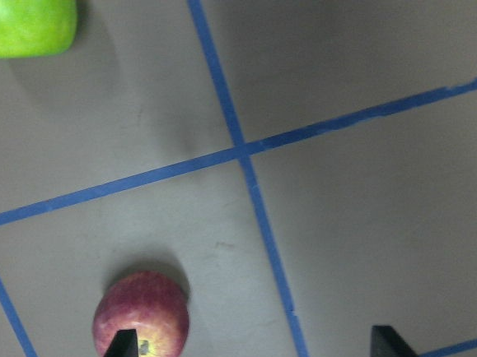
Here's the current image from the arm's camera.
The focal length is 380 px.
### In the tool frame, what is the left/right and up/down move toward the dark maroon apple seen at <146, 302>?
It's 0.069 m to the left and 0.031 m down in the gripper's frame.

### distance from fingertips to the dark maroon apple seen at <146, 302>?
0.138 m from the fingertips.

